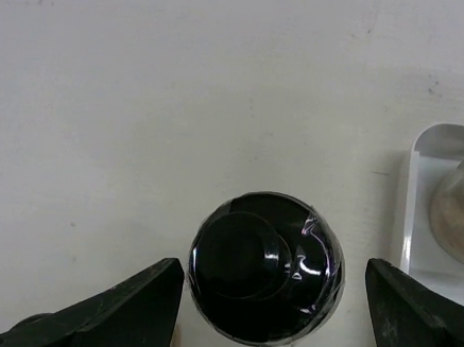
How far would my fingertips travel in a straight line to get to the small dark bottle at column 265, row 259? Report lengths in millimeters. 34
